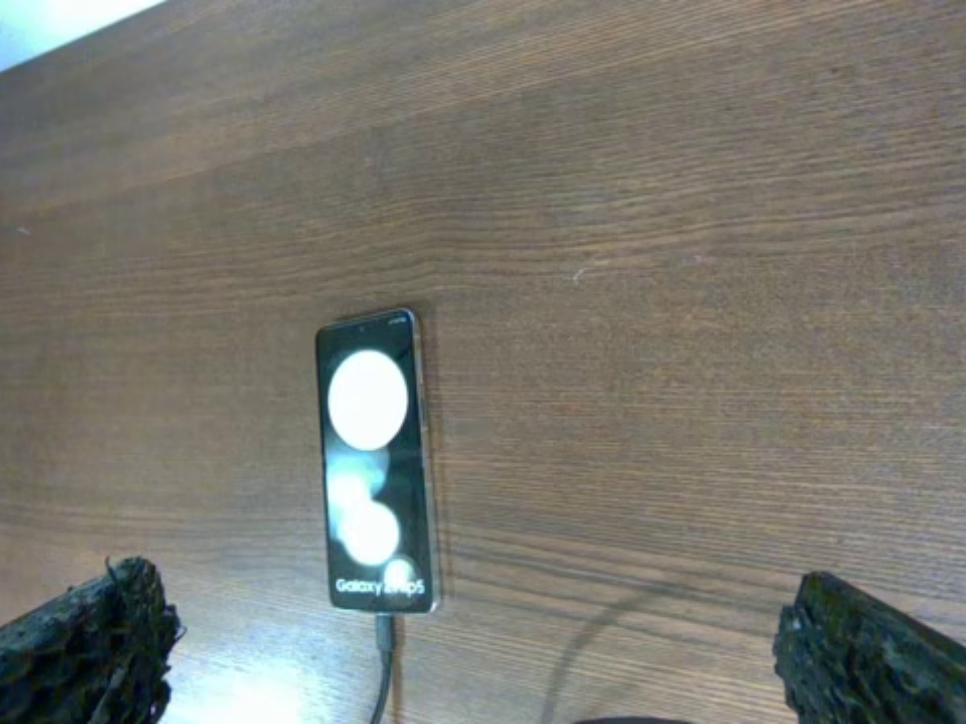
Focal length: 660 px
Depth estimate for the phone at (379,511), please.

Maybe 36.1 cm.

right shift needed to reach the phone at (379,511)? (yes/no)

No.

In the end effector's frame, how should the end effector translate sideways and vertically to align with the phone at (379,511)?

Go 5.9 cm to the left and 15.5 cm down.

